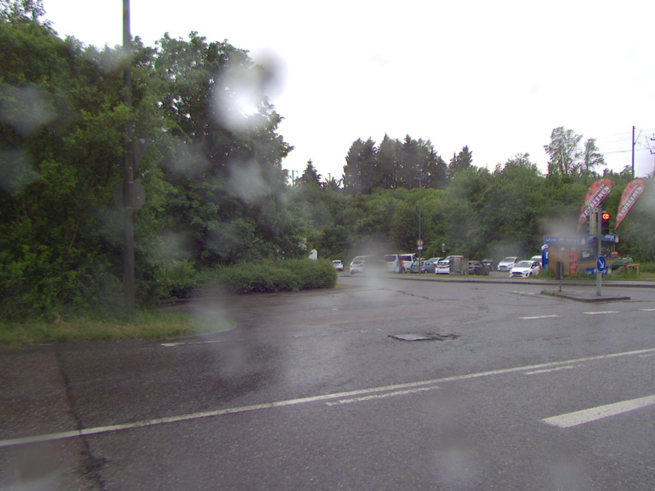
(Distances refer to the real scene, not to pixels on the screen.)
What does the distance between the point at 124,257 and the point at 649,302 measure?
51.4 feet

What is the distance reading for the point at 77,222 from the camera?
9202 mm

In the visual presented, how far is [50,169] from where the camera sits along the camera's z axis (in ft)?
26.9

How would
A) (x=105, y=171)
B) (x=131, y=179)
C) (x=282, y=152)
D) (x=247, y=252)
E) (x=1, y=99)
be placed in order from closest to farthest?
1. (x=1, y=99)
2. (x=131, y=179)
3. (x=105, y=171)
4. (x=247, y=252)
5. (x=282, y=152)

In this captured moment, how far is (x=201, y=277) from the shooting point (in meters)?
22.2

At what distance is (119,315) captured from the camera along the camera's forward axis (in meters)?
9.27

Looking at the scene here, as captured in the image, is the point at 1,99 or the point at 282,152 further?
the point at 282,152

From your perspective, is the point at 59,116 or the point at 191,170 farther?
the point at 191,170

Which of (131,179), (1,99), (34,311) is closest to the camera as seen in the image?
(1,99)

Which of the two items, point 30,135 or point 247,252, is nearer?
point 30,135

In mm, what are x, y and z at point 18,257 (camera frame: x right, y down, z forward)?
(-5340, 197, 8662)

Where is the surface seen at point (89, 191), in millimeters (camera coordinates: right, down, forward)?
(-4487, -983, 9494)

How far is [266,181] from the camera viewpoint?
25.0 m

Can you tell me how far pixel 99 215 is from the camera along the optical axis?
10066mm

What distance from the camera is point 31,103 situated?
7.83 meters

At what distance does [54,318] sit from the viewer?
8.52 meters

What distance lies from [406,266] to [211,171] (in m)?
30.5

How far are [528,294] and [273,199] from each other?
56.1 ft

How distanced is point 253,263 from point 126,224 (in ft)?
46.3

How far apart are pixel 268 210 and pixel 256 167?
3159mm

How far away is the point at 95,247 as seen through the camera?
995cm

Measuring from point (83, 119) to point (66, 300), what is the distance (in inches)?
123

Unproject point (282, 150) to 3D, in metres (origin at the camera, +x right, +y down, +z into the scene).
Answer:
(-2.43, -4.91, 27.30)
